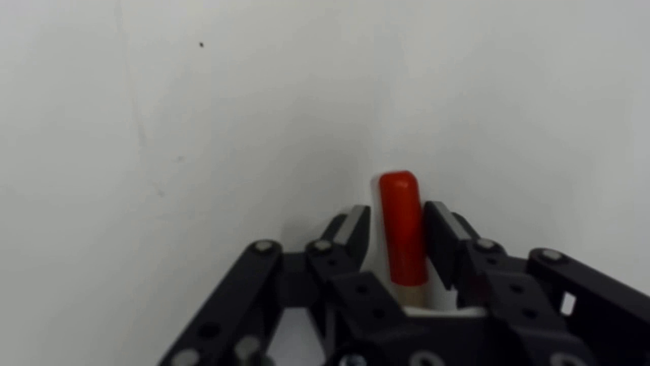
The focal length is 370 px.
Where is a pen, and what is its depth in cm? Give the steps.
Location: (405, 236)
Endpoints: (384, 242), (424, 237)
Span in pixels = sqrt((424 - 384)^2 + (242 - 237)^2) = 40 px
Physical span ≈ 1.7 cm
Distance = focal length * physical span / span in pixels = 370 * 1.7 / 40 = 15.7 cm
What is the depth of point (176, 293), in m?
0.16
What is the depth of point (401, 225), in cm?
15.4
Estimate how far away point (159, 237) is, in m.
0.15
